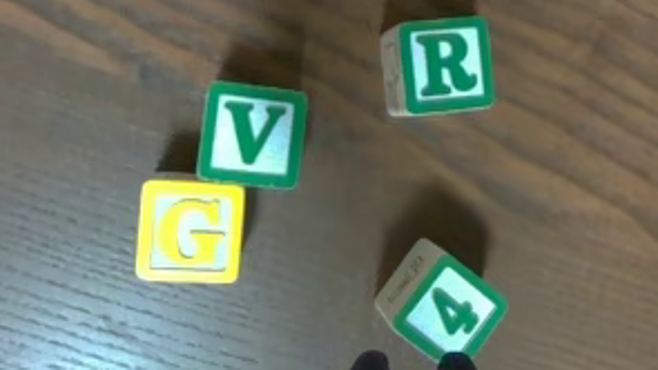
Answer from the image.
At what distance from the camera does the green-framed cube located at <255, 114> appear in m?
Approx. 0.221 meters.
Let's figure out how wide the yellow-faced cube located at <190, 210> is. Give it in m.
Approx. 0.030 meters.
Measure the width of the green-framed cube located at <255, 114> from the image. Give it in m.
Approx. 0.029 meters.
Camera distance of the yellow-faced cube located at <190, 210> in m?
Approx. 0.218 meters.
